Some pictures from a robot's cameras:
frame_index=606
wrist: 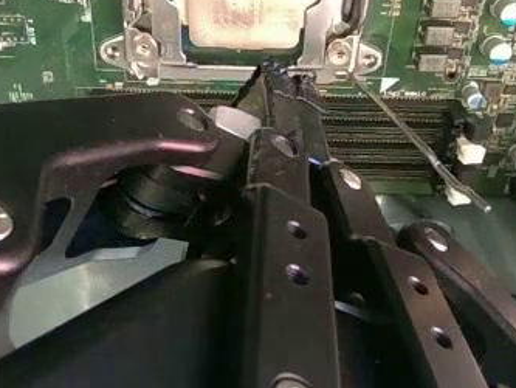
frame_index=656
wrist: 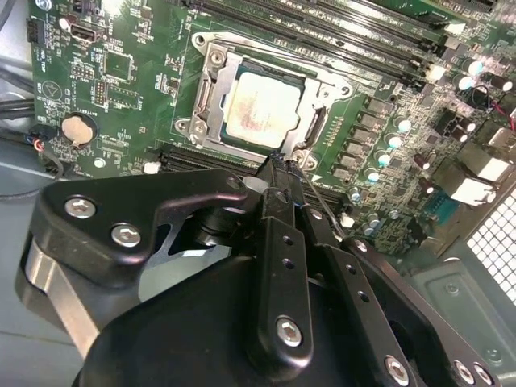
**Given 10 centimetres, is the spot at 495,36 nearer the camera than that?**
no

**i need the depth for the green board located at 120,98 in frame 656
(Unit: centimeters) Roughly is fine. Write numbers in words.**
twenty-one centimetres

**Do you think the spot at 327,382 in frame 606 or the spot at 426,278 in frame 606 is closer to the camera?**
the spot at 327,382 in frame 606

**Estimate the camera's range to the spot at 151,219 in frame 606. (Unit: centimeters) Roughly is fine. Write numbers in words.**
eleven centimetres

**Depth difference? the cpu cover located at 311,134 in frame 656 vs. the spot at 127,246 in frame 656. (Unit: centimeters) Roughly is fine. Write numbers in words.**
fifteen centimetres

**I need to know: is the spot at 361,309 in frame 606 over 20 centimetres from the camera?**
no

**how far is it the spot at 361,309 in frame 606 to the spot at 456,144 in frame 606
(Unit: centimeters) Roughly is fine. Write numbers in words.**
sixteen centimetres

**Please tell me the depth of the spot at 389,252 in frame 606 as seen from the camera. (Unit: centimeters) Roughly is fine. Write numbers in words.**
ten centimetres

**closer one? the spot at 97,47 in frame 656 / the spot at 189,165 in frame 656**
the spot at 97,47 in frame 656

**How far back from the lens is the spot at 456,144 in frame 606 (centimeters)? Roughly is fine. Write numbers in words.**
twenty-four centimetres

